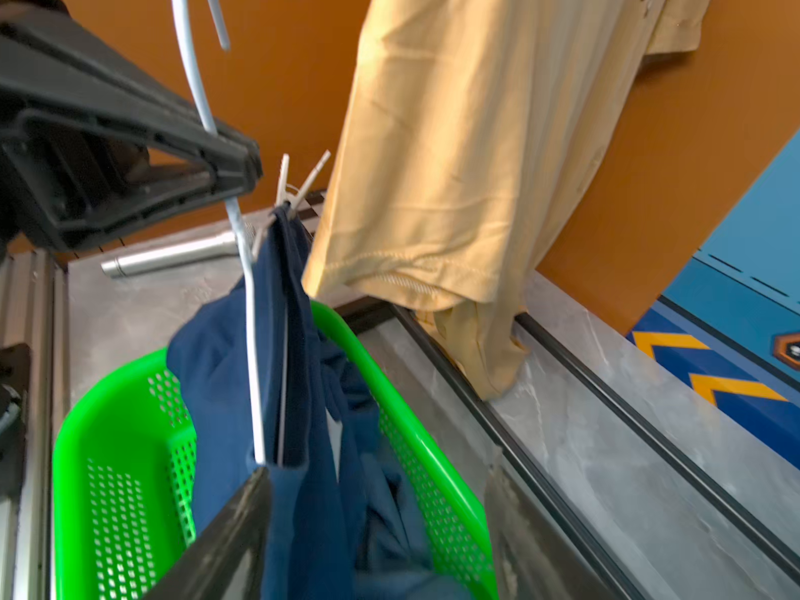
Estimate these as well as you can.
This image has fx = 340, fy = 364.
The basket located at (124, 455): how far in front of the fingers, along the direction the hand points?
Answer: The fingertips would draw even with the basket located at (124, 455) after a forward move of 15.9 cm.
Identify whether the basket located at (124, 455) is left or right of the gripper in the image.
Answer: To bring the tool in line with the basket located at (124, 455), nudge it left.
